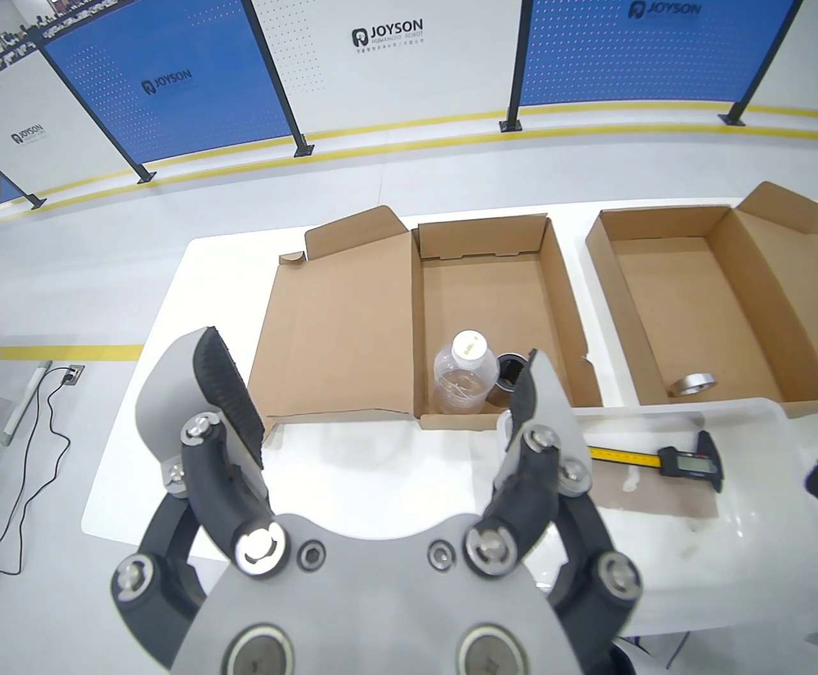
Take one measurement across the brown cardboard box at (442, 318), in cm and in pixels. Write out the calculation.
Physical size ≈ 49.1 cm
Endpoints: (266, 315), (579, 321)
Size in pixels = √((579 − 266)² + (321 − 315)²) = 313 px
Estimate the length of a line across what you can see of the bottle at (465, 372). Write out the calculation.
Physical size ≈ 6.6 cm
Endpoints: (434, 372), (498, 372)
Size in pixels = 498 − 434 = 64 px
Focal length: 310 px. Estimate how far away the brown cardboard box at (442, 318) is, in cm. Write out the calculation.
Depth = focal length × physical size / size in pixels = 310 × 49.1 / 313 = 48.6 cm
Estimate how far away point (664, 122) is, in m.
1.81
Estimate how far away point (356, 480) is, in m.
0.41
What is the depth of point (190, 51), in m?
1.73
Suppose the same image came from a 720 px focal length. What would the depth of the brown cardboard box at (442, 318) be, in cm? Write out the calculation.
Depth = focal length × physical size / size in pixels = 720 × 49.1 / 313 = 112.9 cm
